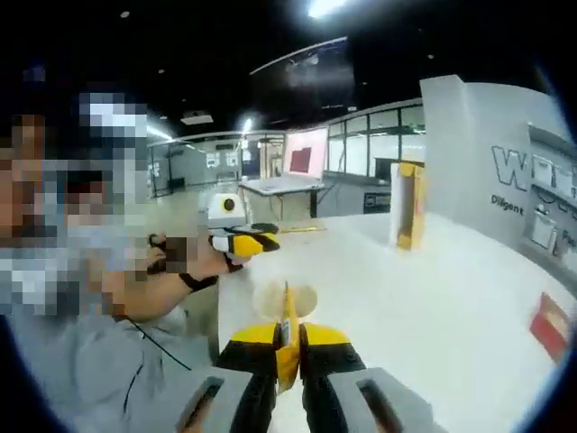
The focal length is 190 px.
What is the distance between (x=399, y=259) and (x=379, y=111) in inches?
178.47

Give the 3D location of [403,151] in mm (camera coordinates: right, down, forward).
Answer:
(2302, -1705, 3124)

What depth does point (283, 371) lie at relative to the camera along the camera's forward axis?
0.254ft

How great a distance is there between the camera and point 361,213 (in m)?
2.222

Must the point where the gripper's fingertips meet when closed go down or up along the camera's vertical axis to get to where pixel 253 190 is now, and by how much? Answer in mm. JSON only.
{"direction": "up", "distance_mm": 221}

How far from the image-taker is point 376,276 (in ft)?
1.208

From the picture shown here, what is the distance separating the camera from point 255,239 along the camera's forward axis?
0.273 metres

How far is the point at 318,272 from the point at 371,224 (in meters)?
0.416

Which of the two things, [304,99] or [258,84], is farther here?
[258,84]

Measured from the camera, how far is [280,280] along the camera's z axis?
36.5 cm

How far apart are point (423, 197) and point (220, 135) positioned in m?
5.294

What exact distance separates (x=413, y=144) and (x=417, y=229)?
139.78 inches

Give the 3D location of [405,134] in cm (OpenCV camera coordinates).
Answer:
(232.6, -202.6, 296.6)

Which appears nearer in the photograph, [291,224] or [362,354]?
[362,354]

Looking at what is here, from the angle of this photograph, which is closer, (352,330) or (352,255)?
(352,330)

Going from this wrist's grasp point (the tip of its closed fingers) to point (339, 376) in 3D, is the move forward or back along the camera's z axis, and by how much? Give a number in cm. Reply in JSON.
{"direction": "back", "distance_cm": 7.5}

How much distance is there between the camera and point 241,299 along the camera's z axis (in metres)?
0.309

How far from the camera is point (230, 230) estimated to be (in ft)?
1.110

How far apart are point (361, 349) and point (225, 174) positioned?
5.275 m

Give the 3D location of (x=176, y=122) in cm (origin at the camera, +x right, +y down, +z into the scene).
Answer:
(-313.4, -308.7, 386.1)

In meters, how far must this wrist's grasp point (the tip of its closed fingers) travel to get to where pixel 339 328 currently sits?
0.157

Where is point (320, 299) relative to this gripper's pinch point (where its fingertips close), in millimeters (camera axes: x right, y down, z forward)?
(40, 55, 184)

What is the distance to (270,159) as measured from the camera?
4938 mm

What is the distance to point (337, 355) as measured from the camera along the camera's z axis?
6.8cm

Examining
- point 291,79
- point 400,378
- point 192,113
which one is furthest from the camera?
point 192,113

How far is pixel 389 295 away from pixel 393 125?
429.9cm

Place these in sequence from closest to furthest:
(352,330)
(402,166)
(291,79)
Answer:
1. (352,330)
2. (402,166)
3. (291,79)
